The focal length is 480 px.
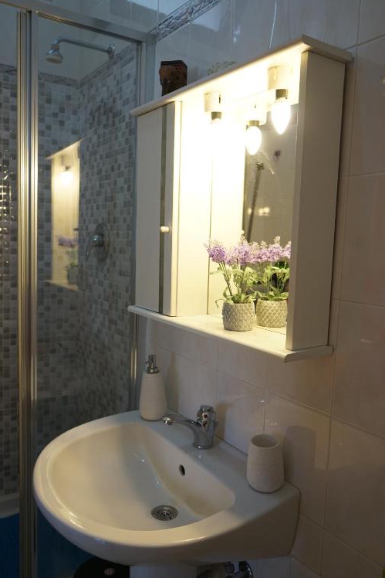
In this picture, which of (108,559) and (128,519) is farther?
(128,519)

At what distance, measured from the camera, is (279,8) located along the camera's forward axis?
118 centimetres

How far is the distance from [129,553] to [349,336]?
0.65 m

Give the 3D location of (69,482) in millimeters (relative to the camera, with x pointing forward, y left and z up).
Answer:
(1368, 352, -555)

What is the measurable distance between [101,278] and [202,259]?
0.62 m

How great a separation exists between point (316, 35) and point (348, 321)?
64 centimetres

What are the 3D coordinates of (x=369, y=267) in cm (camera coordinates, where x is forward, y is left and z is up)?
(98, -37, 4)

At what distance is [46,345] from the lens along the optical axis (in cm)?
182

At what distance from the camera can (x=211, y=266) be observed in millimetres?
1497

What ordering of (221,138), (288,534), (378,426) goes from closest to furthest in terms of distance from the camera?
(378,426)
(288,534)
(221,138)

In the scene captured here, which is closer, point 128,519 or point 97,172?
point 128,519

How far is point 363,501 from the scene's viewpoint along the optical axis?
1.01 metres

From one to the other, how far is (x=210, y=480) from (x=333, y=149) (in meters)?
0.88

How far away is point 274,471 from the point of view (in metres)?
1.14

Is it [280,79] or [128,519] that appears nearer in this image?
[280,79]

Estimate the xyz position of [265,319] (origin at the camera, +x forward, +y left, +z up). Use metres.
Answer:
(1.27, -0.19, -0.08)

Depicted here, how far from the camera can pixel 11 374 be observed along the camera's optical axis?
2121 millimetres

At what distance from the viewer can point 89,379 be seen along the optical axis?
196cm

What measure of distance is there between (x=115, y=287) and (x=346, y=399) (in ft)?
3.73

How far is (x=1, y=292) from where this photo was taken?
2144 mm

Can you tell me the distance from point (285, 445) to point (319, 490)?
0.13 m

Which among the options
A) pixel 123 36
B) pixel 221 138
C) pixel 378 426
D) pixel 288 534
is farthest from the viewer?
pixel 123 36

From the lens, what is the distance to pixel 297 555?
1175mm
